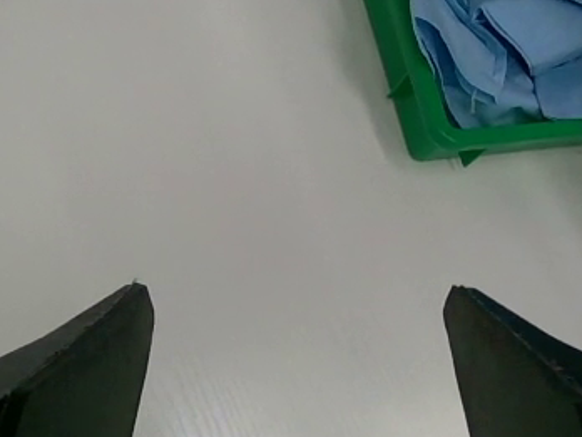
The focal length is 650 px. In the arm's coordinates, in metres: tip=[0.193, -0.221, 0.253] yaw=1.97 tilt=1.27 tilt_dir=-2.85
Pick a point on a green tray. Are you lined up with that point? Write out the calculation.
Green tray: pixel (432, 138)
Spot straight below the gripper: (167, 412)
Gap right in the picture ~ 0.148 m
Gap up in the picture ~ 0.174 m
Picture right, in the arm's axes = (cos(yaw), sin(yaw)) = (cos(1.97), sin(1.97)) = (-0.389, 0.921)
Picture up, in the arm's axes = (-sin(yaw), cos(yaw)) = (-0.921, -0.389)
Move = gap right * picture right + gap up * picture up = 0.148 * (-0.389, 0.921) + 0.174 * (-0.921, -0.389) = (-0.218, 0.069) m
Target = tip + move = (0.193, -0.221) + (-0.218, 0.069) = (-0.025, -0.152) m
Distance to move = sqrt((-0.218)**2 + 0.069**2) = 0.229 m
Lined up (within 0.02 m)? 0.229 >= 0.02, so no
